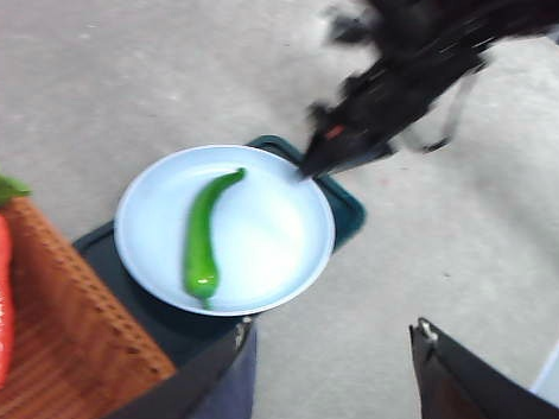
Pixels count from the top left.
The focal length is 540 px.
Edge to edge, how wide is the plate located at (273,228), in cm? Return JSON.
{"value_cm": 20.4}
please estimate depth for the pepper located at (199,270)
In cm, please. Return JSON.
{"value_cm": 47.7}
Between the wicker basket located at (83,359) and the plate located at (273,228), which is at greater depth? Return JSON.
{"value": "plate"}
